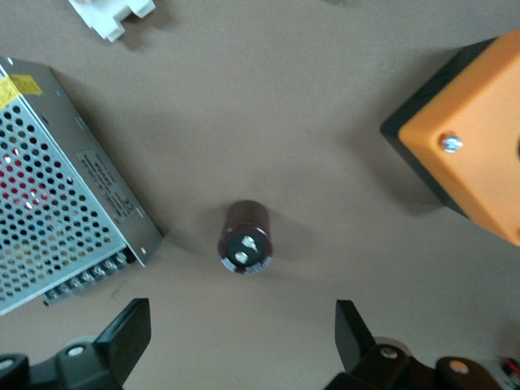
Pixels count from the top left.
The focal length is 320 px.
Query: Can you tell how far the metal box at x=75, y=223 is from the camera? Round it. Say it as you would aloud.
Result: seven inches
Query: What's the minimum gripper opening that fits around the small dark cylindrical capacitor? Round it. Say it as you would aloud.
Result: one inch
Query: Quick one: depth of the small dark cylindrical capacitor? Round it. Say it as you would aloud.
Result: seven inches
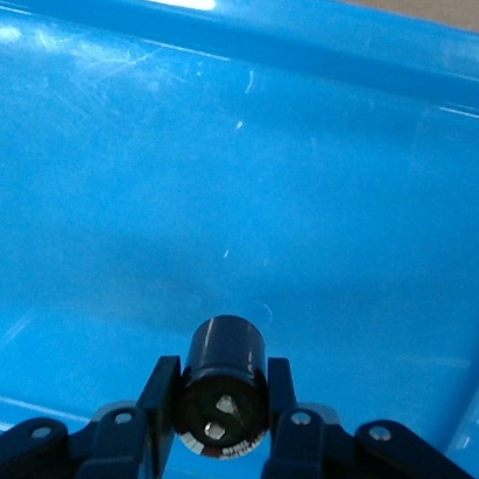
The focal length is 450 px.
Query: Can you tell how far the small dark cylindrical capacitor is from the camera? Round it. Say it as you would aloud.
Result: five inches
